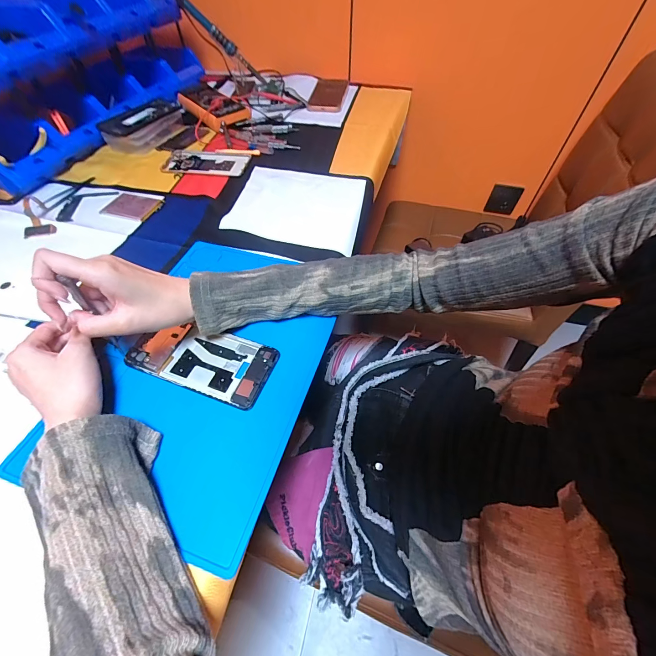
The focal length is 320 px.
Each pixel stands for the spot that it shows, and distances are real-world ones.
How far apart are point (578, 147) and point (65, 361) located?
1.05m

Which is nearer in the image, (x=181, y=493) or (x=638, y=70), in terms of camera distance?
(x=181, y=493)

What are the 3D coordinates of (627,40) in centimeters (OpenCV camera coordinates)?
(67.4, -64.7, 70.9)

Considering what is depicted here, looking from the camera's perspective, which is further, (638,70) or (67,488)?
(638,70)

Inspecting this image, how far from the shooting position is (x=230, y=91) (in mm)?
823

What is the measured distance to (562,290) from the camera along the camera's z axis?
0.885 ft

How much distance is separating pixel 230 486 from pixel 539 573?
236 millimetres

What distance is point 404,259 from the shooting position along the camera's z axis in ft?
1.21

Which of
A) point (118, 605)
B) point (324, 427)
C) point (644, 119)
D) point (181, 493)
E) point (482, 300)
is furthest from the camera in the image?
point (644, 119)

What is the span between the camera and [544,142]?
3.974 feet

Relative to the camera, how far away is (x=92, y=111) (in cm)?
60.6

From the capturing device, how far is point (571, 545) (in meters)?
0.17

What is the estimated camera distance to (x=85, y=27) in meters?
0.55

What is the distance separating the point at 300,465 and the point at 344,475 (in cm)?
8.0

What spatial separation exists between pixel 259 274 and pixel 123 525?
0.23 metres

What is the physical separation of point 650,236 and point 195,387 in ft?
1.24

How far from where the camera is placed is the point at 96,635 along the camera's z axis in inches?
6.85

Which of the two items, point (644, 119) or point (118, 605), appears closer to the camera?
point (118, 605)

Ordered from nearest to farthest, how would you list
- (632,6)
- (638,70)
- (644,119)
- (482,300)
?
(482,300), (644,119), (638,70), (632,6)

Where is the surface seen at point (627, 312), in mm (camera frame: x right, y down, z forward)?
(198, -10, 208)

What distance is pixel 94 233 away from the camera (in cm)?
46.8

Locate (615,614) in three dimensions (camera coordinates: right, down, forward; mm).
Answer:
(127, 126, 139)

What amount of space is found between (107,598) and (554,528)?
0.880 feet
